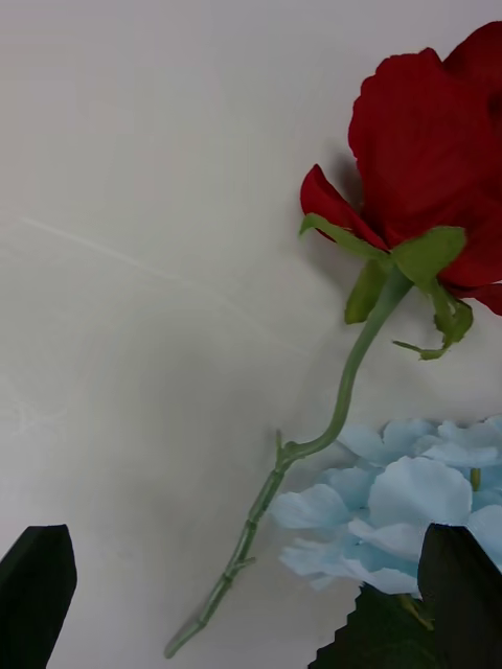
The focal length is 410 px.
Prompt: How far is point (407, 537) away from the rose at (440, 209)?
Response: 0.113 meters.

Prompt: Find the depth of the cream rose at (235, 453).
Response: I'd need a view that shows the cream rose, and this one doesn't.

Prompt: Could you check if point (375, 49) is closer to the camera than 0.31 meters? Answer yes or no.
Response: Yes.

